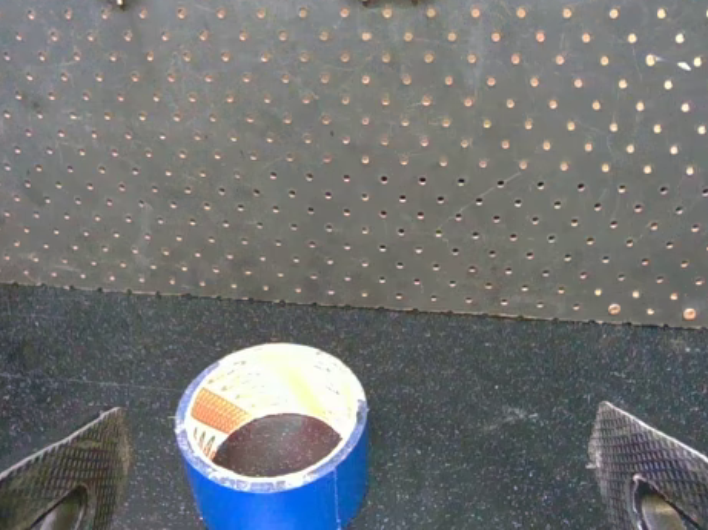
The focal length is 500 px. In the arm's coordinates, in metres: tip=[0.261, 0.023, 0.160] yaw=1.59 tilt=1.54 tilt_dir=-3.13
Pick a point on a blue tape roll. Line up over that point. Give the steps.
Blue tape roll: pixel (309, 500)
Going straight down, the gripper lands: below the picture
Offset right in the picture: about -0.024 m
Offset up in the picture: about 0.063 m
Picture right, in the arm's axes = (cos(yaw), sin(yaw)) = (cos(1.59), sin(1.59)) = (-0.019, 1.000)
Picture up, in the arm's axes = (-sin(yaw), cos(yaw)) = (-1.000, -0.019)
Move = offset right * picture right + offset up * picture up = -0.024 * (-0.019, 1.000) + 0.063 * (-1.000, -0.019) = (-0.063, -0.025) m
Goal = tip + move = (0.261, 0.023) + (-0.063, -0.025) = (0.198, -0.002) m
Length of the move = sqrt((-0.063)^2 + (-0.025)^2) = 0.068 m
Lined up already (within 0.02 m)? 0.068 >= 0.02, so no
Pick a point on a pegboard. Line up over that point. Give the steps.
Pegboard: pixel (541, 148)
Going straight down, the gripper lands: below the picture
Offset right in the picture: about 0.110 m
Offset up in the picture: about 0.237 m
Picture right, in the arm's axes = (cos(yaw), sin(yaw)) = (cos(1.59), sin(1.59)) = (-0.019, 1.000)
Picture up, in the arm's axes = (-sin(yaw), cos(yaw)) = (-1.000, -0.019)
Move = offset right * picture right + offset up * picture up = 0.110 * (-0.019, 1.000) + 0.237 * (-1.000, -0.019) = (-0.239, 0.105) m
Goal = tip + move = (0.261, 0.023) + (-0.239, 0.105) = (0.022, 0.128) m
Length of the move = sqrt((-0.239)^2 + 0.105^2) = 0.261 m
Lined up already (within 0.02 m)? 0.261 >= 0.02, so no
